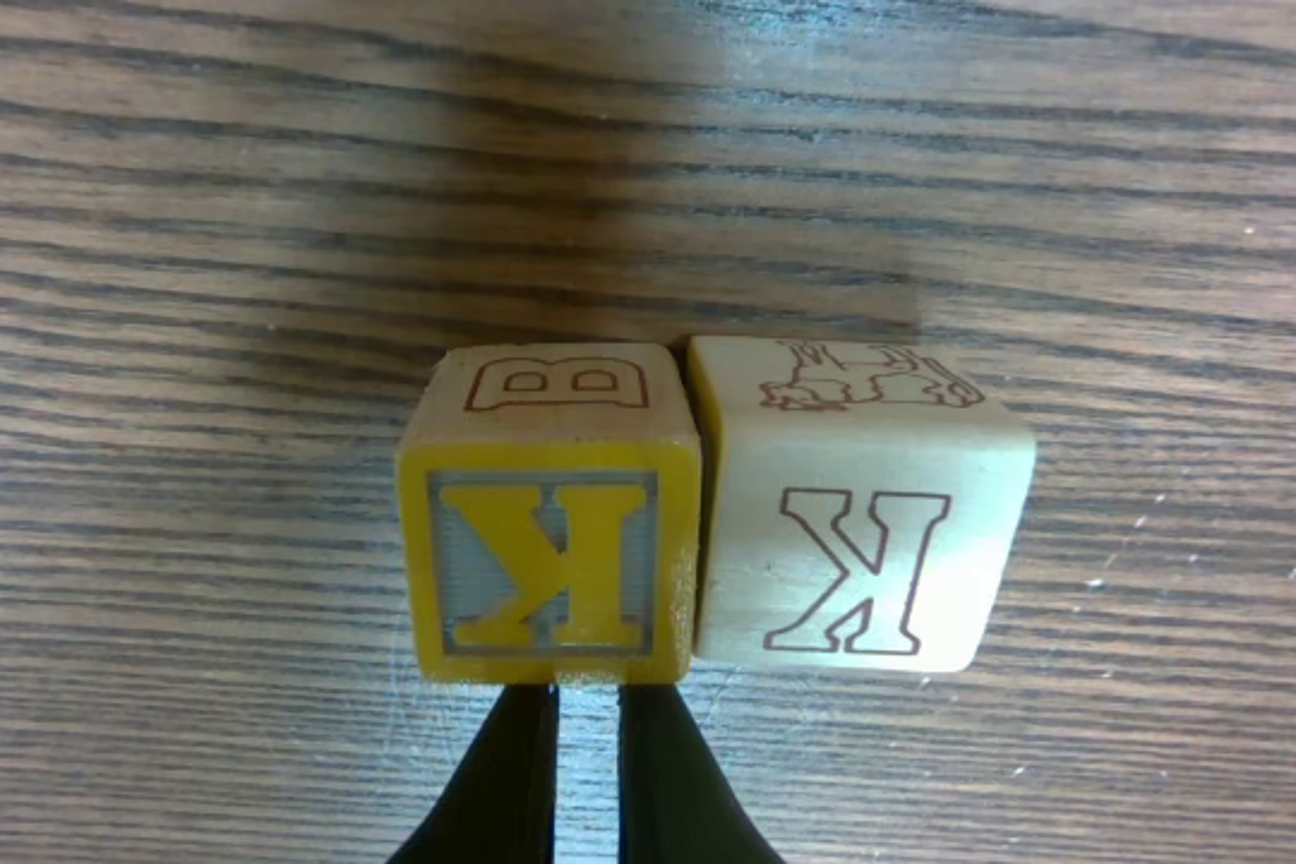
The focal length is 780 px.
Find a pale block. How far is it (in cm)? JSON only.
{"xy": [872, 457], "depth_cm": 7.3}
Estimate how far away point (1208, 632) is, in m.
0.12
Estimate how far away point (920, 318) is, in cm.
9.8
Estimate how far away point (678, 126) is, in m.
0.09
